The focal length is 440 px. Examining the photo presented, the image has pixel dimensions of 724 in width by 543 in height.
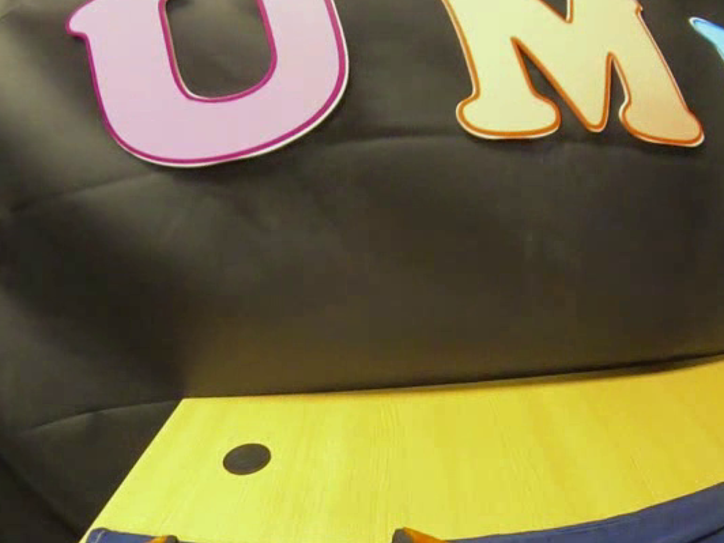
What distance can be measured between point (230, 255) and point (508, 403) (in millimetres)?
369

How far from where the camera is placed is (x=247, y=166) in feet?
1.29

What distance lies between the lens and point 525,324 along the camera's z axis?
0.47 metres

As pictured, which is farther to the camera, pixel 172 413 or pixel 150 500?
pixel 172 413

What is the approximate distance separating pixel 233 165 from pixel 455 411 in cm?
38.5

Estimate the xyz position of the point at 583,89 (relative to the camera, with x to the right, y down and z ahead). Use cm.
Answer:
(23.0, -22.0, 36.7)

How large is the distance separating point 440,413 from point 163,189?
0.41 meters

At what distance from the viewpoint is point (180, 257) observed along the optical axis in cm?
42.9

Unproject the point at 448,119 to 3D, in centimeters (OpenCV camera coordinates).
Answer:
(8.4, -16.3, 38.1)

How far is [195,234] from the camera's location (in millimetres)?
420

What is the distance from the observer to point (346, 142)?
385 mm

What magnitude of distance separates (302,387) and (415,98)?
38.6 centimetres

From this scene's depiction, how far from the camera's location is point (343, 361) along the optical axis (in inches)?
19.38

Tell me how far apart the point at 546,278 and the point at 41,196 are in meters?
0.56

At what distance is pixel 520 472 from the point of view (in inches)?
14.34

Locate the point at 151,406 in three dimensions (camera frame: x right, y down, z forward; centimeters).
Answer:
(-28.3, 20.1, 51.1)

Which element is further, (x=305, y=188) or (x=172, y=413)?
(x=172, y=413)

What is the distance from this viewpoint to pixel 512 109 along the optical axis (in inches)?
14.88

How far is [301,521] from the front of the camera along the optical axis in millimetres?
320

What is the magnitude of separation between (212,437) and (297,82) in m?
0.44

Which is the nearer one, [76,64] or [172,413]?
[76,64]
